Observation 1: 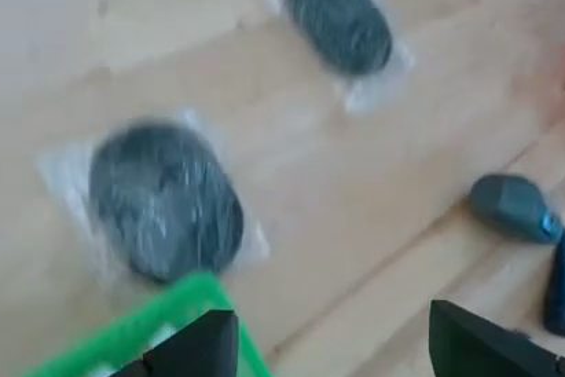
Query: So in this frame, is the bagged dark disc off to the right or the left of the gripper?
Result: left
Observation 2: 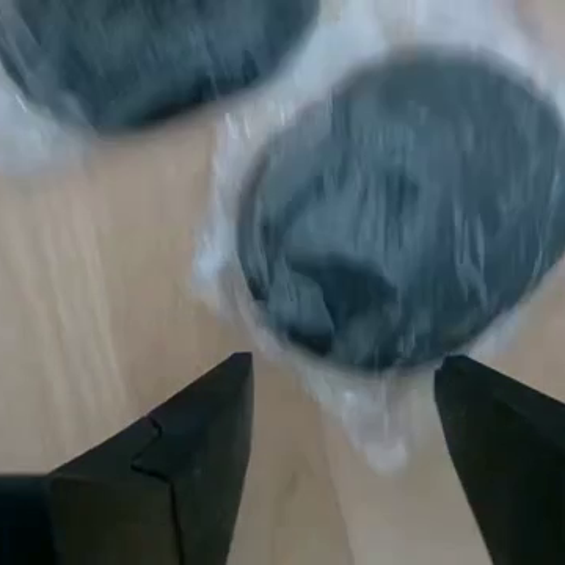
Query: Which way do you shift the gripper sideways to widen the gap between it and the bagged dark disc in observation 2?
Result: left
